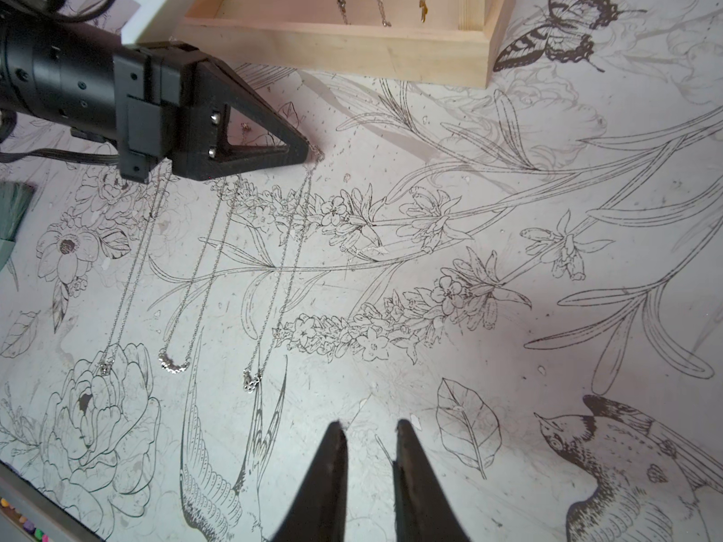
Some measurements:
> Depth-wise, which is further back, pixel column 112, row 298 or pixel column 467, row 332? Format: JSON
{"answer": "pixel column 112, row 298"}
> Depth-wise, which is further back, pixel column 443, row 482 or pixel column 387, row 245? Format: JSON
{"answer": "pixel column 387, row 245"}
> Depth-wise, which is further back, pixel column 534, row 169 or pixel column 166, row 62? Format: JSON
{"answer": "pixel column 534, row 169"}
> Depth-wise, which is further back, the table @ column 410, row 375 or pixel column 23, row 325? Format: JSON
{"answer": "pixel column 23, row 325"}
> Can you estimate how far pixel column 443, row 482 is from the table @ column 410, row 375? In inches, please. Format: JSON
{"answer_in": 2.2}
